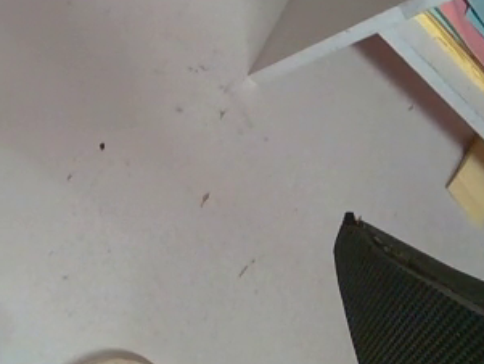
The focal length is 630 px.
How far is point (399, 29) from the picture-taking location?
1.246 feet

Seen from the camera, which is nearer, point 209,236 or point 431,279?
point 431,279

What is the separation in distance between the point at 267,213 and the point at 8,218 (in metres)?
0.186

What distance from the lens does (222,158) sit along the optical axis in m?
0.445

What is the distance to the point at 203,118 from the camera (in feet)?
1.444

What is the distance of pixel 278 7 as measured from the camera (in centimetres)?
49.5

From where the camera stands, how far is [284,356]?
45.0 centimetres

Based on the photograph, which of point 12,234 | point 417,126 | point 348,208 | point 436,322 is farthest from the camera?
point 417,126

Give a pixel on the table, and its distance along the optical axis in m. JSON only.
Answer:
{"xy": [161, 92], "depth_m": 0.423}

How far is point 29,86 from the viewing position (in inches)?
14.55

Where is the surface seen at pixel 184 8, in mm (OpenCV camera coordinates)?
(-41, -123, 444)

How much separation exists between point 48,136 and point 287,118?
0.614 ft

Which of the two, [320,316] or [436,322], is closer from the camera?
[436,322]

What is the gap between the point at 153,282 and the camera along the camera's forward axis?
15.77 inches

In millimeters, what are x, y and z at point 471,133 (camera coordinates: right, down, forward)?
(205, -45, 606)

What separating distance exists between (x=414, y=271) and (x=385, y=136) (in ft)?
1.441

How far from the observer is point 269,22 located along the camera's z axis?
0.487 m

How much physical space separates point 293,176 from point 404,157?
0.121 metres
